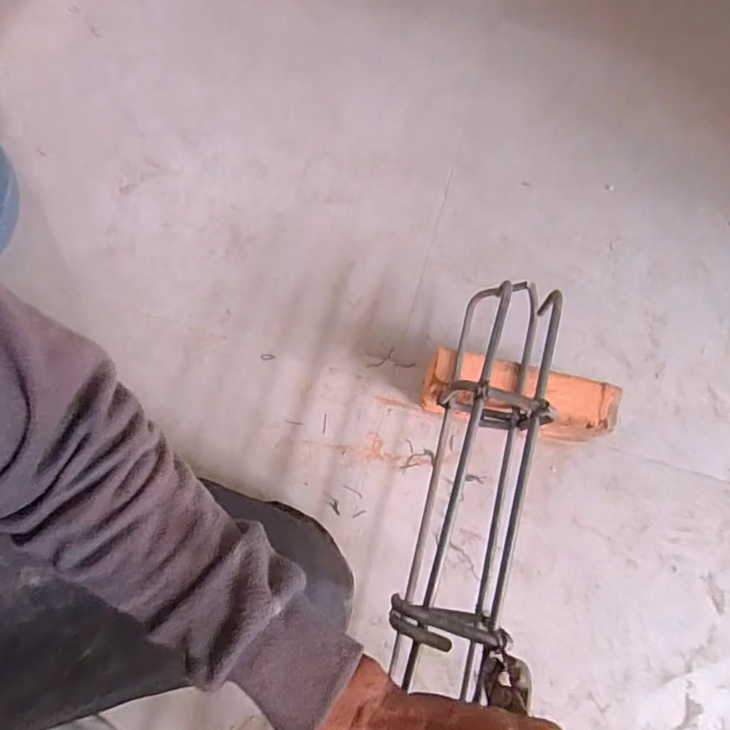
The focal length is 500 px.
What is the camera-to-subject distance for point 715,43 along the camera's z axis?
28.99 inches

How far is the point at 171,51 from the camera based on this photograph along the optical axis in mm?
749

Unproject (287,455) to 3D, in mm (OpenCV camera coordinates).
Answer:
(-90, 104, 580)

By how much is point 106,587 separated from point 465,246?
1.790 feet

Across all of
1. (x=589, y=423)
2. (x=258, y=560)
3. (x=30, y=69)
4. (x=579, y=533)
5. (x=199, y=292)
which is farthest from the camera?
(x=30, y=69)

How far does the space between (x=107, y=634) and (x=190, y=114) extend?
658 millimetres

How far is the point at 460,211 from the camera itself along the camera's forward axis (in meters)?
0.670

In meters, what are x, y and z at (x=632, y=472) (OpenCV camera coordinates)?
(0.306, 0.123, 0.575)

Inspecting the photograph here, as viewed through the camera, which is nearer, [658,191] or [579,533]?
[579,533]

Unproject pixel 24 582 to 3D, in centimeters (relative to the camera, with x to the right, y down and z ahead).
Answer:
(-21.2, 13.5, 31.2)

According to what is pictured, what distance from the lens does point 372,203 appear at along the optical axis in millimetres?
676

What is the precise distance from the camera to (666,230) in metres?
0.666

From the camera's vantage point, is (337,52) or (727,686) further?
(337,52)

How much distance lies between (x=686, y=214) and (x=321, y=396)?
54.0 cm

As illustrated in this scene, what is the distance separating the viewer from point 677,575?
54.6 cm

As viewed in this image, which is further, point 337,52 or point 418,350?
point 337,52

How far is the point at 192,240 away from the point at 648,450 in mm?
616

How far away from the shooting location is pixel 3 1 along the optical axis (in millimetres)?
753

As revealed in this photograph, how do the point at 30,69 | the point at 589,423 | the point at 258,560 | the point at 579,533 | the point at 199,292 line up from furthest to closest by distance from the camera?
the point at 30,69, the point at 199,292, the point at 579,533, the point at 589,423, the point at 258,560

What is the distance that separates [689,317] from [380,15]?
0.631 m

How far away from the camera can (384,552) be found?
0.544m

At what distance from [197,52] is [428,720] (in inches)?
34.06

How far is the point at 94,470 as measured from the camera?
10.12 inches
